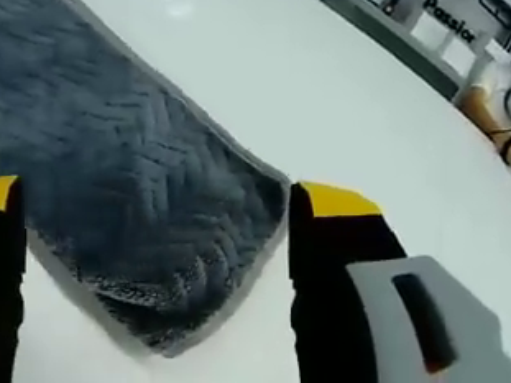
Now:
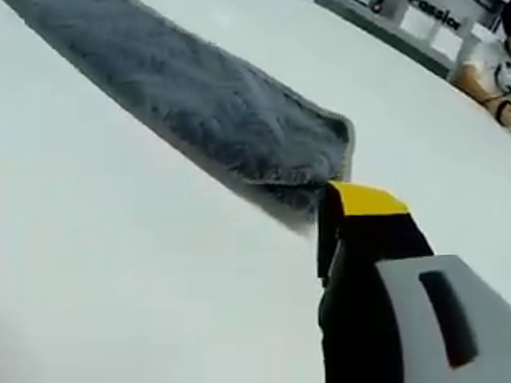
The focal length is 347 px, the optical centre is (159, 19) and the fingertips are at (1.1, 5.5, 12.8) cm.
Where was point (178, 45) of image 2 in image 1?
[73, 45]
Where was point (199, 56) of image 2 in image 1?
[95, 64]
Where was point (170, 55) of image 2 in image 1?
[51, 59]
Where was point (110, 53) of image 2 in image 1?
out of view
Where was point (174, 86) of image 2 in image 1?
[25, 108]
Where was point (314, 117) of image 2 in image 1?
[243, 173]
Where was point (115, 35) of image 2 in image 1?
out of view
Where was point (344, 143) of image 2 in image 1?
[273, 222]
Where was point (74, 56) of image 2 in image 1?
out of view
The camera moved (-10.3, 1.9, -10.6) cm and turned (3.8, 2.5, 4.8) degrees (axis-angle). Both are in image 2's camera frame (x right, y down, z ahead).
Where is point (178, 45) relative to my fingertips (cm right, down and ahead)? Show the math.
Match in image 1: (73, 45)
Lens distortion: small
Without the rotation = (73, 45) rotated by (-3.8, -2.5, -4.8) degrees = (60, 77)
Parallax in x = 60 - 178 = -118 px
Pixels from centre = 60 - 159 = -99 px
Depth = (focal length * move right - pixels from centre * move ahead) / parallax = (347 * (-10.3) - (-99) * (-10.6)) / (-118) = (-3574.1 - 1049.4) / (-118) = -4623.5 / (-118) = 39.2 cm
Right of the camera = (x - centre x) * depth / focal length = (178 - 159) * 39.2 / 347 = 2.1 cm
Down from the camera = (y - centre y) * depth / focal length = (45 - 19) * 39.2 / 347 = 2.9 cm
Offset = (right, down, depth) - fingertips = (2.1, 2.9, 39.2) - (1.1, 5.5, 12.8) = (1.0, -2.6, 26.4) cm
Between the fingers? no
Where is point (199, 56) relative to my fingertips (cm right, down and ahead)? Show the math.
Match in image 1: (95, 64)
Lens distortion: small
Without the rotation = (95, 64) rotated by (-3.8, -2.5, -4.8) degrees = (83, 94)
Parallax in x = 83 - 199 = -116 px
Pixels from centre = 83 - 159 = -76 px
Depth = (focal length * move right - pixels from centre * move ahead) / parallax = (347 * (-10.3) - (-76) * (-10.6)) / (-116) = (-3574.1 - 805.6) / (-116) = -4379.7 / (-116) = 37.8 cm
Right of the camera = (x - centre x) * depth / focal length = (199 - 159) * 37.8 / 347 = 4.4 cm
Down from the camera = (y - centre y) * depth / focal length = (56 - 19) * 37.8 / 347 = 4.0 cm
Offset = (right, down, depth) - fingertips = (4.4, 4.0, 37.8) - (1.1, 5.5, 12.8) = (3.3, -1.5, 25.0) cm
Between the fingers? no
